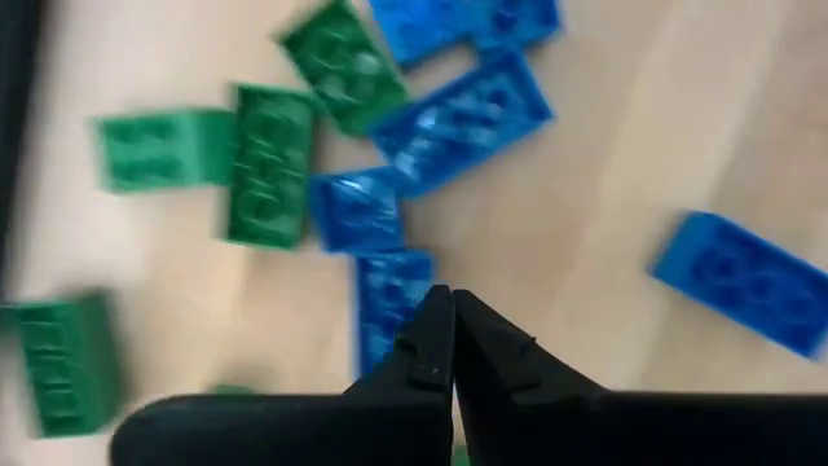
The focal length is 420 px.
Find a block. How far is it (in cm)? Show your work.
Position in the image: (726, 267)
Opposite edges: (731, 317), (770, 244)
Apparent size = √((770 − 731)² + (317 − 244)²) = 83 px
Actual size ≈ 3.2 cm
Distance from the camera = focal length × actual size / apparent size = 420 × 3.2 / 83 = 16.2 cm
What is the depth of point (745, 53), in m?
0.167
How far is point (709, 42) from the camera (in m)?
0.168
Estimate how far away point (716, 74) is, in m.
0.169
